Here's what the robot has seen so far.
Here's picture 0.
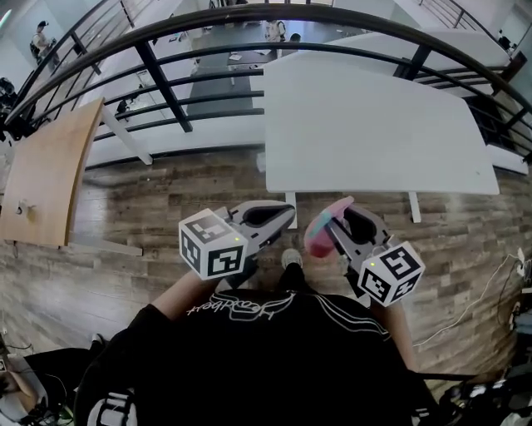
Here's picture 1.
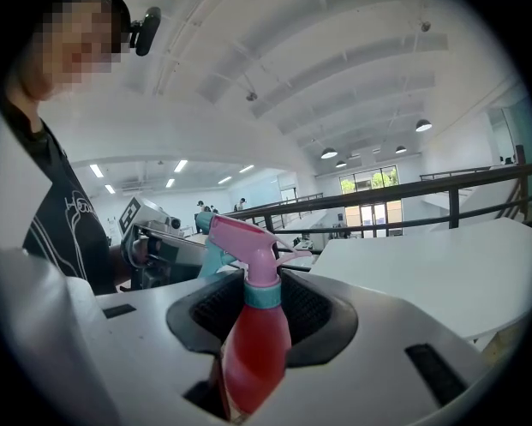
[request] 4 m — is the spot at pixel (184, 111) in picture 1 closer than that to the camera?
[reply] yes
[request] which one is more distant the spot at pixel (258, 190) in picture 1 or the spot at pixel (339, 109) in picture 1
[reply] the spot at pixel (258, 190) in picture 1
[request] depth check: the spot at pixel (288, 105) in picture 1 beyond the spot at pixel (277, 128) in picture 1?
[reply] no
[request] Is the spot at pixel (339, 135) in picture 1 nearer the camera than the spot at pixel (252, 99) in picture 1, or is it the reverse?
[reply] the spot at pixel (252, 99) in picture 1
